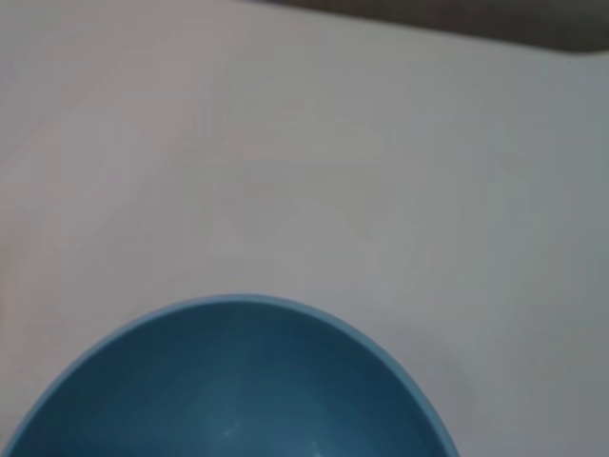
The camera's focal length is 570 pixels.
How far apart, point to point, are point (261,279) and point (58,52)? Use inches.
I get 11.1 in.
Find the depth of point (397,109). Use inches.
Depth: 15.9 in.
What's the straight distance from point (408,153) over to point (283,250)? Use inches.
It's about 4.2 in.
